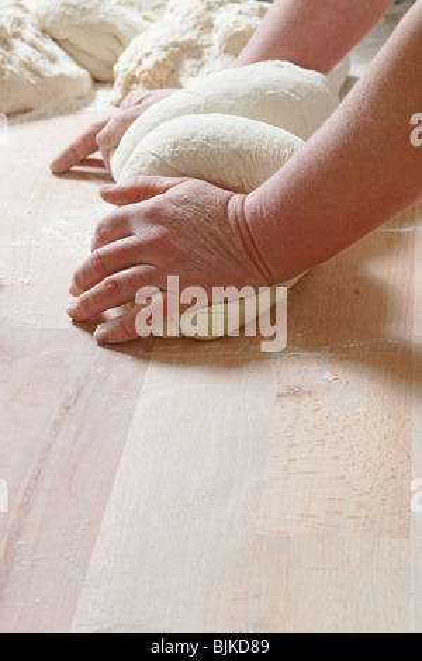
The width across the ball of dough at [224, 169] works out to 7.5 inches.
